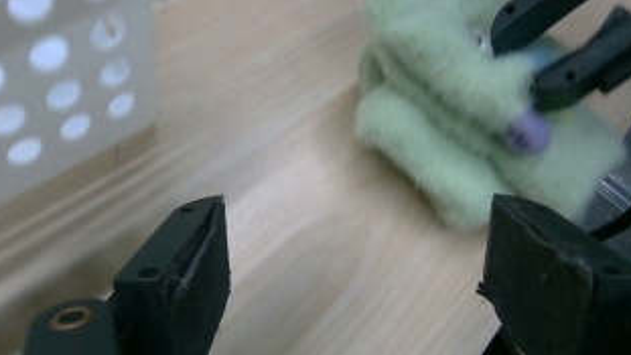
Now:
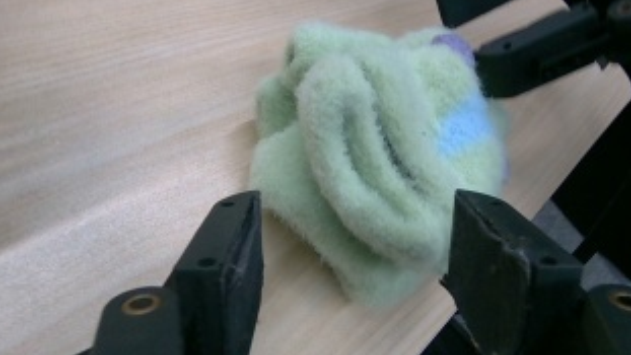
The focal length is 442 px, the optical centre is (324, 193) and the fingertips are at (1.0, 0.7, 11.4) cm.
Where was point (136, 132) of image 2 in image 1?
[264, 127]
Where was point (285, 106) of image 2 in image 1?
[377, 69]
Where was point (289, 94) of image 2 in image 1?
[377, 63]
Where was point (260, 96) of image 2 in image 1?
[361, 62]
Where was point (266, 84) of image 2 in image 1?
[363, 52]
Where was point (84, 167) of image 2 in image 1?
[233, 161]
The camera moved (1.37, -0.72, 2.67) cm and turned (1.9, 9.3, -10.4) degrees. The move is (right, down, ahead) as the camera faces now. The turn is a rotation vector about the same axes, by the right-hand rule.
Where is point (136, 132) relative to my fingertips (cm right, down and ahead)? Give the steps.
Same point in image 1: (264, 127)
Lens distortion: small
Corrected for the turn = (264, 127) rotated by (-1.9, -9.3, 10.4) degrees = (202, 123)
Parallax in x = 202 - 136 = 66 px
Pixels from centre = 202 - 324 = -122 px
Depth = (focal length × move right - pixels from centre × move ahead) / parallax = (442 × 1.37 - (-122) × 2.67) / 66 = (605.54 - (-325.74)) / 66 = 931.28 / 66 = 14.1 cm
Right of the camera = (x - centre x) × depth / focal length = (136 - 324) × 14.1 / 442 = -6.0 cm
Down from the camera = (y - centre y) × depth / focal length = (132 - 193) × 14.1 / 442 = -1.9 cm
From the fingertips = (right, down, depth) - fingertips = (-6.0, -1.9, 14.1) - (1.0, 0.7, 11.4) = (-7.0, -2.6, 2.7) cm
Between the fingers? no
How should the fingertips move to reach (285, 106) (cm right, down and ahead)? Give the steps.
Same point in image 1: (377, 69)
Lens distortion: small
Corrected for the turn = (377, 69) rotated by (-1.9, -9.3, 10.4) degrees = (325, 91)
Parallax in x = 325 - 285 = 40 px
Pixels from centre = 325 - 324 = 1 px
Depth = (focal length × move right - pixels from centre × move ahead) / parallax = (442 × 1.37 - 1 × 2.67) / 40 = (605.54 - 2.67) / 40 = 602.87 / 40 = 15.1 cm
Right of the camera = (x - centre x) × depth / focal length = (285 - 324) × 15.1 / 442 = -1.3 cm
Down from the camera = (y - centre y) × depth / focal length = (106 - 193) × 15.1 / 442 = -3.0 cm
From the fingertips = (right, down, depth) - fingertips = (-1.3, -3.0, 15.1) - (1.0, 0.7, 11.4) = (-2.3, -3.7, 3.7) cm
Between the fingers? no
